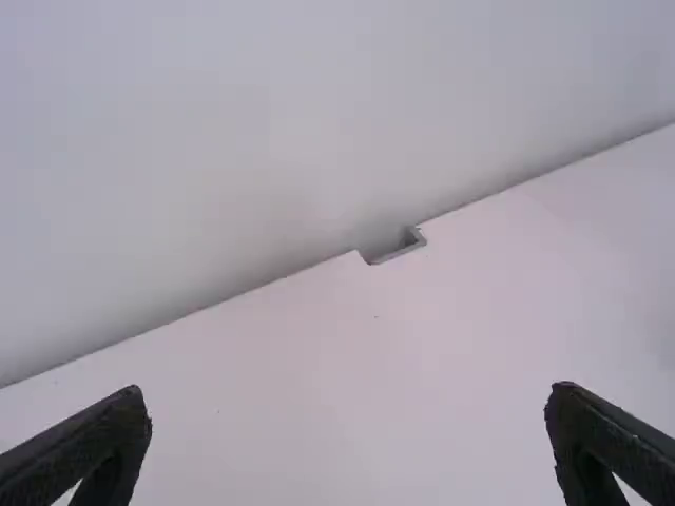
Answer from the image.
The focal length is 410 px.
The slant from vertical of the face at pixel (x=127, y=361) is 90°.
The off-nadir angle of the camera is 47°.
